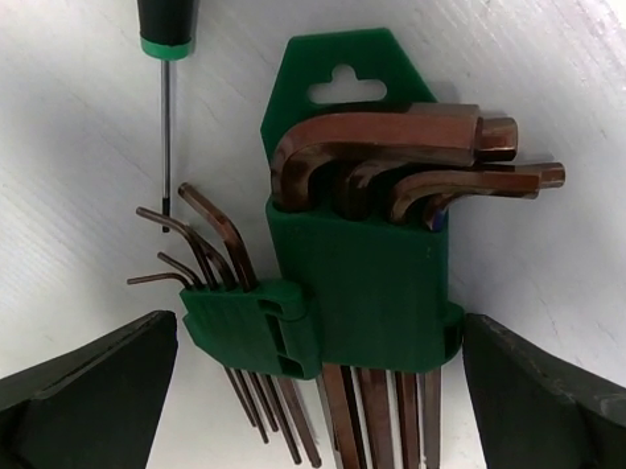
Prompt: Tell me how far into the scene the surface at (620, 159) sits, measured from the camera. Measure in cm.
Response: approximately 11 cm

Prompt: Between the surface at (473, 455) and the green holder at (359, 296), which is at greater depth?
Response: the surface at (473, 455)

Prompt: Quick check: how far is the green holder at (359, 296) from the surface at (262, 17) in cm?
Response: approximately 7 cm

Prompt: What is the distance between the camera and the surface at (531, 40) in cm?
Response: approximately 10 cm

